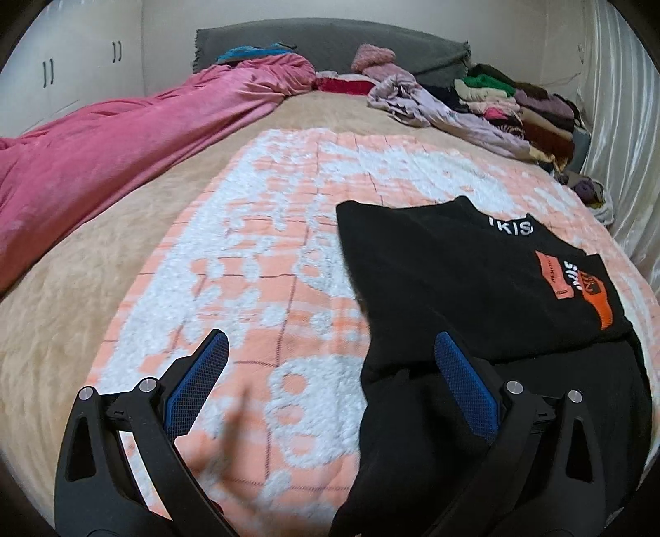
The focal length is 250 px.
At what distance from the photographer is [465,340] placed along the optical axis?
146 millimetres

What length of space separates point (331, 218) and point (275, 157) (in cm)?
21.8

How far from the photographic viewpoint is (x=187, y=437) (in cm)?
10.4

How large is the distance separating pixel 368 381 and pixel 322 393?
2.9cm

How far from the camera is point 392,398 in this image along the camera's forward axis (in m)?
0.122

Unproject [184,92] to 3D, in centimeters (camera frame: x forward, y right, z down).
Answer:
(78.6, -63.6, -74.6)

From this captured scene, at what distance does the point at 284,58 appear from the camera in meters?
1.075

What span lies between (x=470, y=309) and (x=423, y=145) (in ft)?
1.555

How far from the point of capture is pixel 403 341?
0.140 meters

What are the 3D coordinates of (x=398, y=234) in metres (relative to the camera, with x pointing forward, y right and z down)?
(0.204, 0.056, -0.024)

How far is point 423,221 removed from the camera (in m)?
0.225

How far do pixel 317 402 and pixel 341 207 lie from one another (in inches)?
6.53

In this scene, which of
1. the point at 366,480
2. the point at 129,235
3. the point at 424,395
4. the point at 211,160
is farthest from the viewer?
the point at 211,160

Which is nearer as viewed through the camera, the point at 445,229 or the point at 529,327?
the point at 529,327

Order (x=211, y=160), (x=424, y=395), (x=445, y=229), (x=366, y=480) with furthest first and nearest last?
1. (x=211, y=160)
2. (x=445, y=229)
3. (x=424, y=395)
4. (x=366, y=480)

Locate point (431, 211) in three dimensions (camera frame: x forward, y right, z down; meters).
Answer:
(0.260, 0.112, -0.057)

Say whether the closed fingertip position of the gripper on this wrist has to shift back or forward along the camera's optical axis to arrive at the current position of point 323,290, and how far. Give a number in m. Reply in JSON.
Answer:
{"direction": "forward", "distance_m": 0.065}

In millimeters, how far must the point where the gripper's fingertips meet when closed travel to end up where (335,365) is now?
37

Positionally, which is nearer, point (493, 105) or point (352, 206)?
point (352, 206)

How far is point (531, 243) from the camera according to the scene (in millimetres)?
252

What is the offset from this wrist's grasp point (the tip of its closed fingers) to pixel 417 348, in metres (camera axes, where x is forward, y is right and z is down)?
(0.006, 0.052, 0.015)

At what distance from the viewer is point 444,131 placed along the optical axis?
0.725 metres

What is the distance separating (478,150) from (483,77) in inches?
46.69

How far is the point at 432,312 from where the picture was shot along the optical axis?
0.152 meters

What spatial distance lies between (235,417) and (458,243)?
0.700ft

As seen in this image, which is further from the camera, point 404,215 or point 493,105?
point 493,105

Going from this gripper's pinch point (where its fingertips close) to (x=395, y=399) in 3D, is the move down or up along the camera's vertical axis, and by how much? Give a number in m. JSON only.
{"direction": "down", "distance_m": 0.039}
